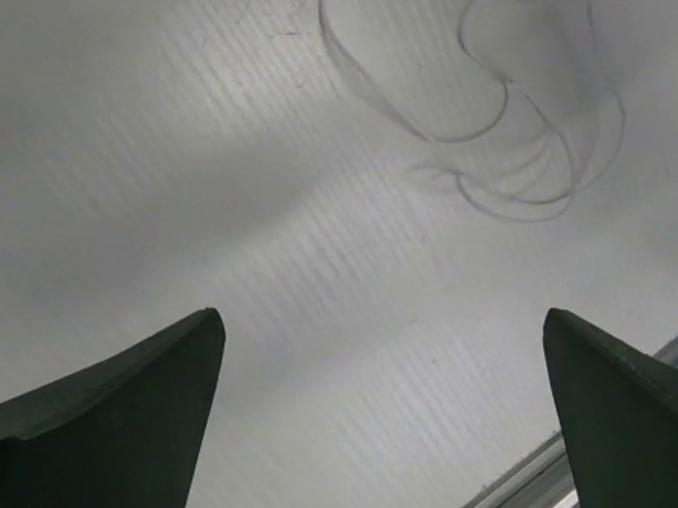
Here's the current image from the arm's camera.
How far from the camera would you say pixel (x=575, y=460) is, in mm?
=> 120mm
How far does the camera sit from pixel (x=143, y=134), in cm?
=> 19.4cm
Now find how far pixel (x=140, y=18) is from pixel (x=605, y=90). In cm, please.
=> 18.3cm
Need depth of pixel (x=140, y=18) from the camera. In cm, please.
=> 18.5cm
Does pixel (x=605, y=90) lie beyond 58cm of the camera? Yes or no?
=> No
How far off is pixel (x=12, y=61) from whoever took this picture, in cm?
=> 17.8cm
